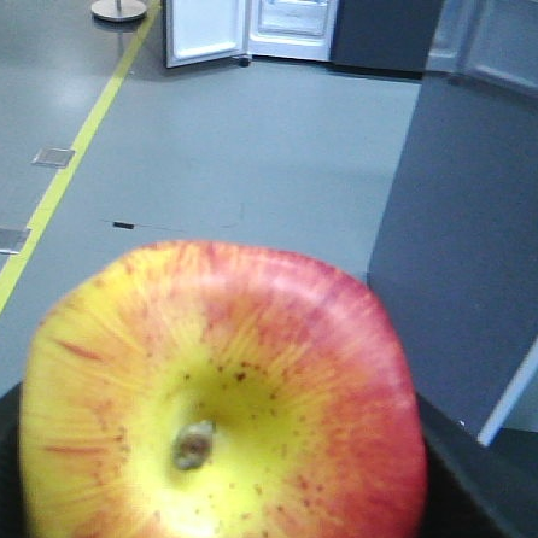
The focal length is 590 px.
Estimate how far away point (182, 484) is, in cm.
9.0
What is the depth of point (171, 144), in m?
2.156
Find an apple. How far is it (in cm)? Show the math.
Pixel: (221, 428)
Endpoints: (22, 410), (416, 410)
Span in the image = 416 - 22 = 394 px
Real span ≈ 6.0 cm
Depth = focal length × real span / span in the image = 590 × 6.0 / 394 = 9.0 cm
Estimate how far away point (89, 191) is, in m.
1.925
